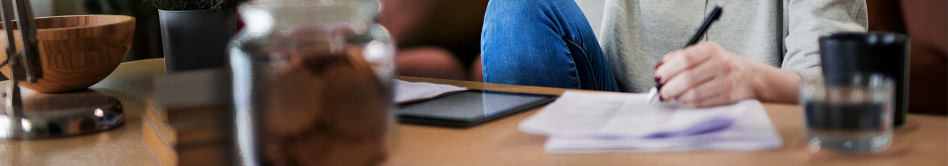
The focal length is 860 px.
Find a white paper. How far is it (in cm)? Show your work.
Position in the image: (649, 125)
Edge pixels: (524, 121), (775, 131)
Span in the image = sqrt((775 - 524)^2 + (131 - 121)^2) = 251 px
True span ≈ 25.1 cm
Depth = focal length * true span / span in the image = 860 * 25.1 / 251 = 86.0 cm
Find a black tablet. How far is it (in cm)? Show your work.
Position in the image: (467, 107)
Edge pixels: (397, 115), (557, 96)
Span in the image = sqrt((557 - 397)^2 + (115 - 96)^2) = 161 px
True span ≈ 19.5 cm
Depth = focal length * true span / span in the image = 860 * 19.5 / 161 = 104.2 cm
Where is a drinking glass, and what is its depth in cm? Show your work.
Position in the image: (849, 113)
Edge pixels: (806, 116), (893, 109)
Span in the image = sqrt((893 - 806)^2 + (116 - 109)^2) = 87 px
True span ≈ 8.1 cm
Depth = focal length * true span / span in the image = 860 * 8.1 / 87 = 80.1 cm
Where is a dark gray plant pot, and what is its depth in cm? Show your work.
Position in the image: (197, 38)
Edge pixels: (164, 48), (236, 25)
Span in the image = sqrt((236 - 164)^2 + (48 - 25)^2) = 76 px
True span ≈ 11.2 cm
Depth = focal length * true span / span in the image = 860 * 11.2 / 76 = 126.7 cm
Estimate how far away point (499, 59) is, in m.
1.663
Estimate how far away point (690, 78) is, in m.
0.990
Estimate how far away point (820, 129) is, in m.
0.811
